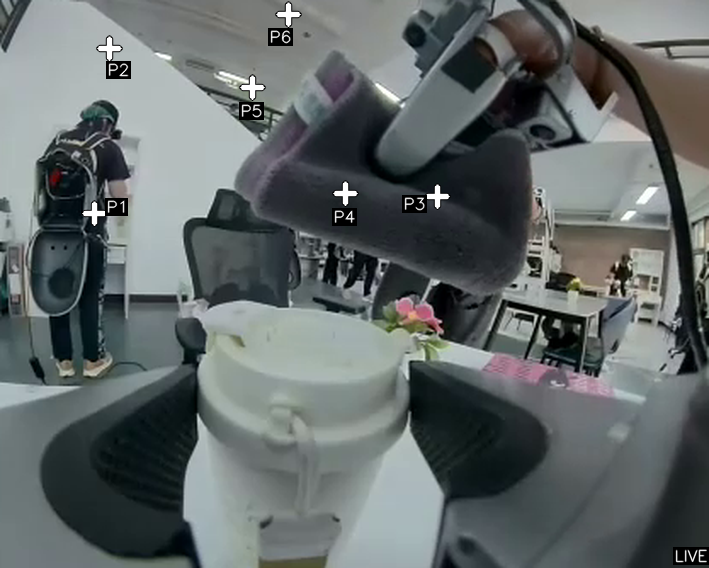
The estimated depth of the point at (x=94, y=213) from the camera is 0.86 m.
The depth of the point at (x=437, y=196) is 0.11 m.
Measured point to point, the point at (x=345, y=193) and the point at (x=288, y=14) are 7.20 m apart.
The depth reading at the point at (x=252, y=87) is 6.10 m.
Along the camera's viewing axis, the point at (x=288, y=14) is 3.80 m out.
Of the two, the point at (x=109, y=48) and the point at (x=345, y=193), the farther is the point at (x=109, y=48).
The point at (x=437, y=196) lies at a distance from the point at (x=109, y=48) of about 3.84 m.
